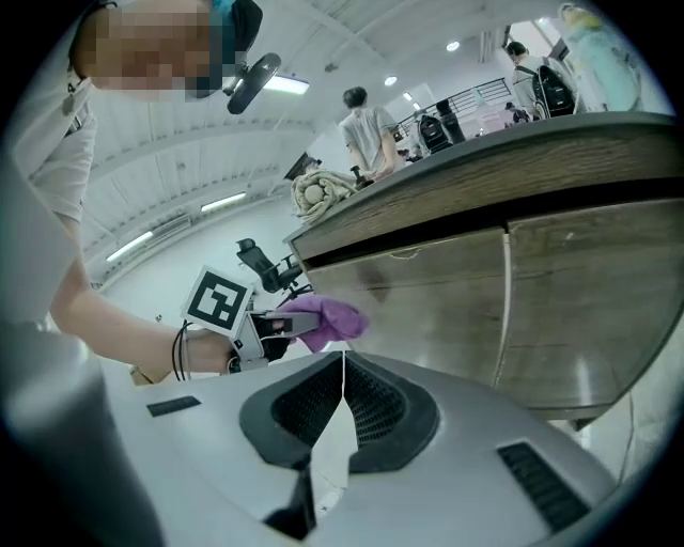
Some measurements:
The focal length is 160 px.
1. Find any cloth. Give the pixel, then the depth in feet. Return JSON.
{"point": [322, 318], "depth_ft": 0.9}
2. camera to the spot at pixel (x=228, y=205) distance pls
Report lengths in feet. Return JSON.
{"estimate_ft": 12.3}
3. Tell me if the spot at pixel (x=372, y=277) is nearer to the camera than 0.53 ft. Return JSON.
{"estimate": false}
